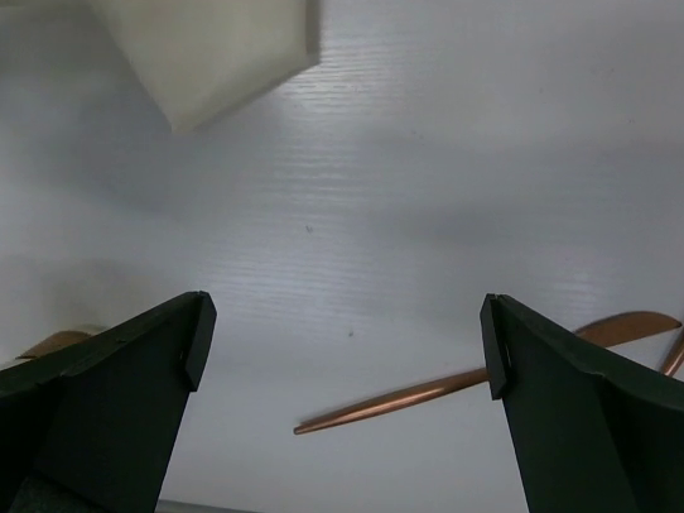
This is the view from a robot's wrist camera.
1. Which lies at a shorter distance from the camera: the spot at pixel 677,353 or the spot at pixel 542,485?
the spot at pixel 542,485
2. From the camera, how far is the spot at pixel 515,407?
123 mm
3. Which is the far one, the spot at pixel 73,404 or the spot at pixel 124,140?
the spot at pixel 124,140
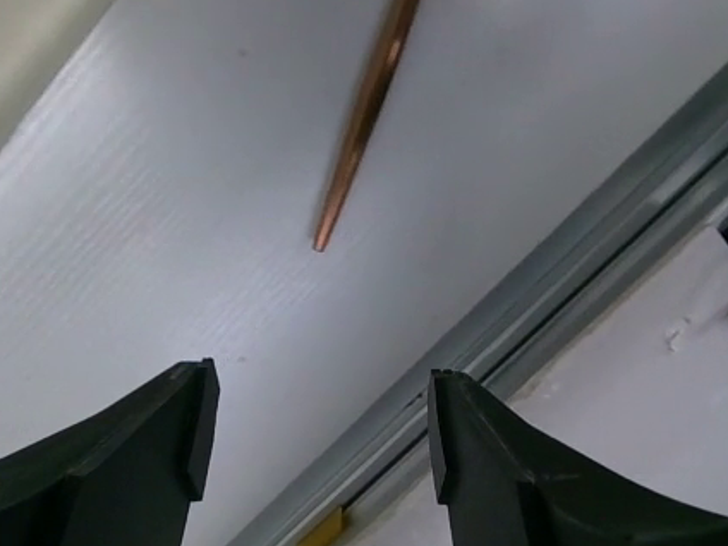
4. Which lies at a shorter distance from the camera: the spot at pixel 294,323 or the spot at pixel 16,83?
the spot at pixel 16,83
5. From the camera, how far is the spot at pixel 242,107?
223 mm
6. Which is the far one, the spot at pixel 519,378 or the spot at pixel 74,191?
the spot at pixel 519,378
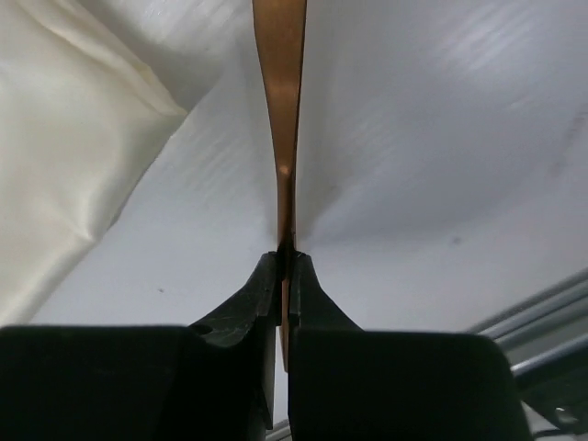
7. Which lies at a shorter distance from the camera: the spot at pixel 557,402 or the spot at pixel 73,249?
the spot at pixel 73,249
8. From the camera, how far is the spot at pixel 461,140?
132 mm
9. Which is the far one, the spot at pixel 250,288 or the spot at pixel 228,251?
the spot at pixel 228,251
